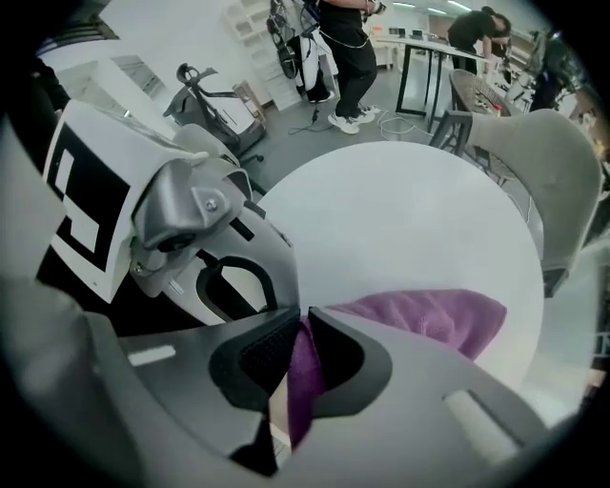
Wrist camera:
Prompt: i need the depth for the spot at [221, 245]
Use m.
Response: 0.075 m

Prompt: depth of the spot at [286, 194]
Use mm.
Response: 231 mm

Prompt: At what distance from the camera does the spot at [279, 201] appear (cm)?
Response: 23.1 cm

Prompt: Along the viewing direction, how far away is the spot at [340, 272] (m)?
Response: 0.164 m

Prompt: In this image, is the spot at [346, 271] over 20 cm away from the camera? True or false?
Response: False

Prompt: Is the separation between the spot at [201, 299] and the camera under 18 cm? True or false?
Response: True

